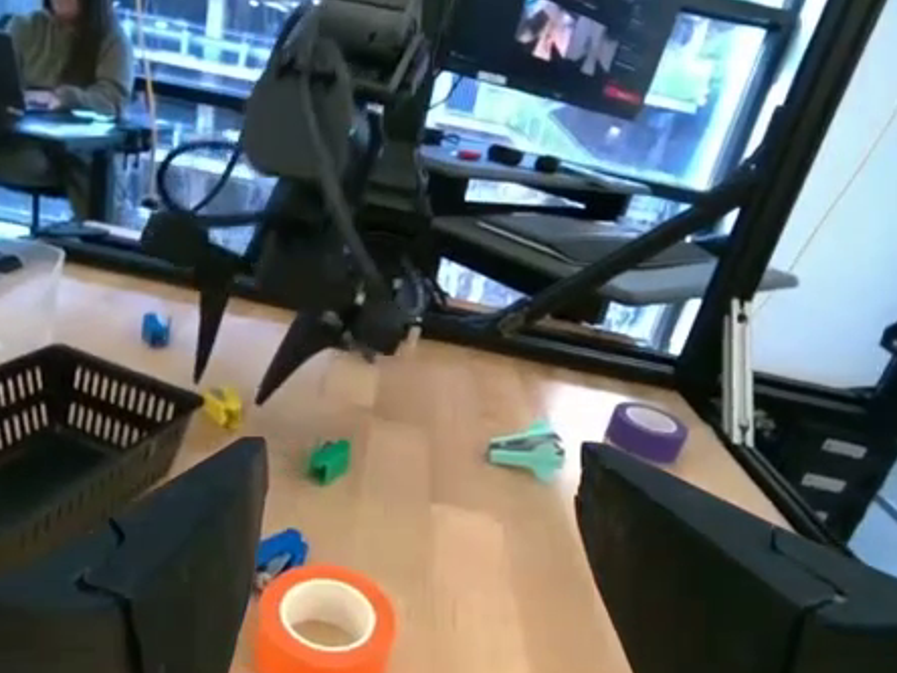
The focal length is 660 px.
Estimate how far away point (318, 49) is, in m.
0.36
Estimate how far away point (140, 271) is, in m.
0.72
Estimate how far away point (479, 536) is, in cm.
41.0
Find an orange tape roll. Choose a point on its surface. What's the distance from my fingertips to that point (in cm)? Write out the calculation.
Where the fingertips would meet: at (418, 468), depth ≈ 11.0 cm
Orange tape roll: at (326, 619), depth ≈ 31.8 cm
Forward = object depth - fingertip depth = 31.8 - 11.0 = 20.8 cm
Right of the fingertips ≈ -2.5 cm
Down from the fingertips ≈ 11.0 cm
Straight-line distance = √(forward² + right² + down²) = √(20.8² + (-2.5)² + 11.0²) = 23.7 cm
